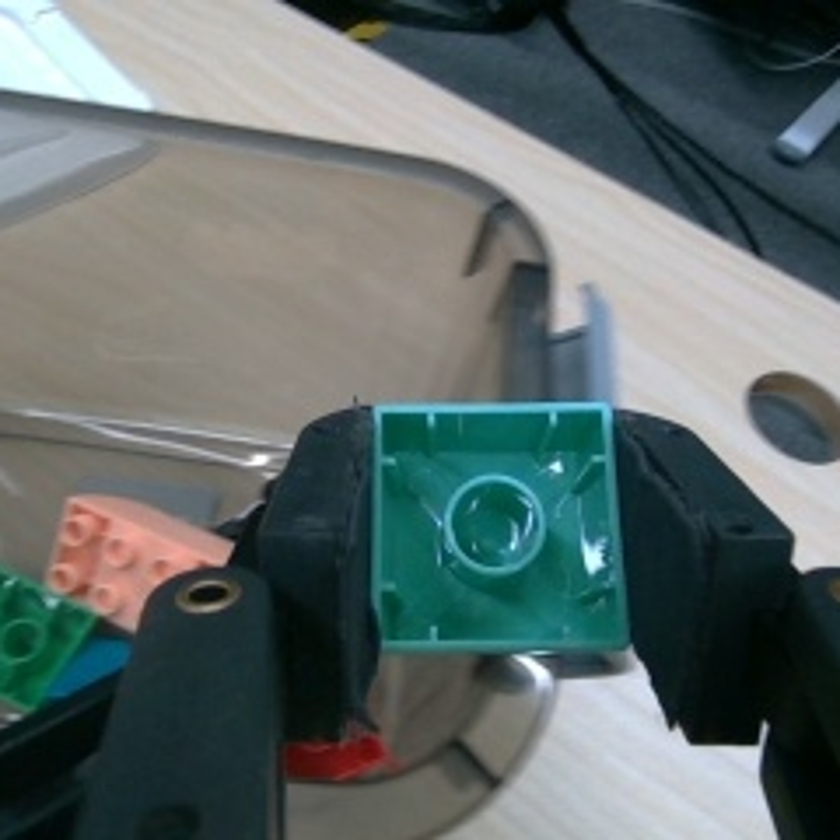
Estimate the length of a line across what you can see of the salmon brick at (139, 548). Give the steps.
Actual size ≈ 3.8 cm
Edge pixels: (111, 620), (155, 510)
Size in the image = sqrt((155 - 111)^2 + (620 - 510)^2) = 118 px
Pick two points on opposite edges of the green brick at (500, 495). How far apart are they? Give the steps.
Actual size ≈ 3.1 cm
Edge pixels: (500, 407), (500, 652)
Size in the image = 652 - 407 = 245 px
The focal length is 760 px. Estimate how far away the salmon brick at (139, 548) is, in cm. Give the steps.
Depth = focal length * actual size / size in the image = 760 * 3.8 / 118 = 24.5 cm
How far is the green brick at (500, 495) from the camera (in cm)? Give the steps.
Depth = focal length * actual size / size in the image = 760 * 3.1 / 245 = 9.6 cm
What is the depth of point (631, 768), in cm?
24.9
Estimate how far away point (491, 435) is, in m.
0.103
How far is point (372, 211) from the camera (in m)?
0.214
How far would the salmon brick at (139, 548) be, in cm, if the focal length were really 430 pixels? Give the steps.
Depth = focal length * actual size / size in the image = 430 * 3.8 / 118 = 13.8 cm
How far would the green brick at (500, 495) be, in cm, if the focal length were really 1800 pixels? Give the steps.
Depth = focal length * actual size / size in the image = 1800 * 3.1 / 245 = 22.8 cm
